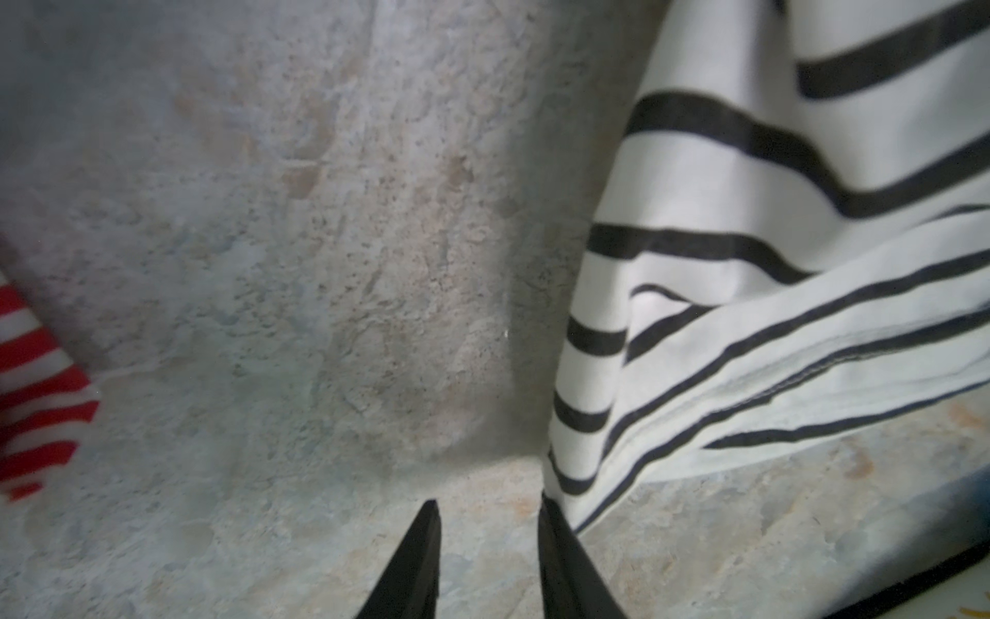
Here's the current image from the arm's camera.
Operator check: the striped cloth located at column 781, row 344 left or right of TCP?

Right.

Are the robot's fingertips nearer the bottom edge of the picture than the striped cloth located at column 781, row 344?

Yes.

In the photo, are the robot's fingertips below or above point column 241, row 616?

Above.

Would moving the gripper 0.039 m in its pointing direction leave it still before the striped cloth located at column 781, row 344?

No.

